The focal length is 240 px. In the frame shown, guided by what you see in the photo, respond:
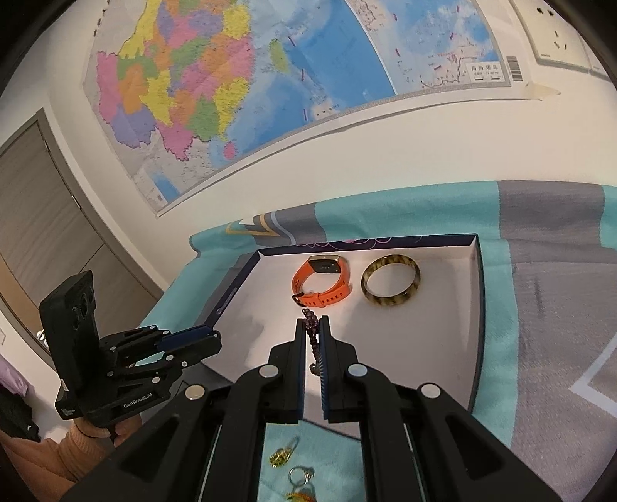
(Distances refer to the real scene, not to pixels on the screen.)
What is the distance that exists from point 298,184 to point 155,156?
401mm

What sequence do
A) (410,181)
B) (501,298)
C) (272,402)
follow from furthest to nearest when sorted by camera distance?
(410,181) → (501,298) → (272,402)

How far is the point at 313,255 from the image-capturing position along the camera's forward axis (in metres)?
0.30

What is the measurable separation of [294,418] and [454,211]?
26.8cm

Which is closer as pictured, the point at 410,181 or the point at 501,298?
the point at 501,298

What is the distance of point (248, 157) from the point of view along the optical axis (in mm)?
343

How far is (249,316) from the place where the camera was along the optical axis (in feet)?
0.96

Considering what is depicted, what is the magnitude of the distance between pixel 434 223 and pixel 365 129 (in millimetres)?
139

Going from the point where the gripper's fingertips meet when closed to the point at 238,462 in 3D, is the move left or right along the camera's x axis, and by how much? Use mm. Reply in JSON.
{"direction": "left", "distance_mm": 17}

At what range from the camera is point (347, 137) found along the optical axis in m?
0.26

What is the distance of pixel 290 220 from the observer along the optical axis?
376mm

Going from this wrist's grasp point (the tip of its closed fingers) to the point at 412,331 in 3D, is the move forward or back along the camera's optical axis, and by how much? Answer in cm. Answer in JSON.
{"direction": "forward", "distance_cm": 5.1}

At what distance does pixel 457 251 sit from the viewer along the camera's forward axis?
19.8 cm

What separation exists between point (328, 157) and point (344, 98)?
8.7 centimetres

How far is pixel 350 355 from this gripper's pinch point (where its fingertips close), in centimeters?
4.4

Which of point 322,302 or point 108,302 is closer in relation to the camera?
point 322,302

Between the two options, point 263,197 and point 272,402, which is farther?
point 263,197

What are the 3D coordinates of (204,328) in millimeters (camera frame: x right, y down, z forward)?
(-102, 59, 209)

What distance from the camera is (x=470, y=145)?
0.19 meters

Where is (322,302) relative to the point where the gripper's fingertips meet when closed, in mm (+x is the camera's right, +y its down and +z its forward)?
(12, -1, 112)

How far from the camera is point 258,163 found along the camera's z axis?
1.134 ft

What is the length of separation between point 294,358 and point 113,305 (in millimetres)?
1537

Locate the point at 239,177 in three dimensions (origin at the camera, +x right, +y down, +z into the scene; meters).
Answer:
(-0.125, -0.158, 0.386)

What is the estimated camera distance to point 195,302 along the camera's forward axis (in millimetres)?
395

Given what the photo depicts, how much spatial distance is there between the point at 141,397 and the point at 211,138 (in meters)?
0.39

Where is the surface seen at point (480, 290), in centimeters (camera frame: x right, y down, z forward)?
(13.3, 1.8, 14.9)

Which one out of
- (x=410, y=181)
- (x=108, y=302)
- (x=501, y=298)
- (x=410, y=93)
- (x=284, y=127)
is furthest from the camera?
(x=108, y=302)
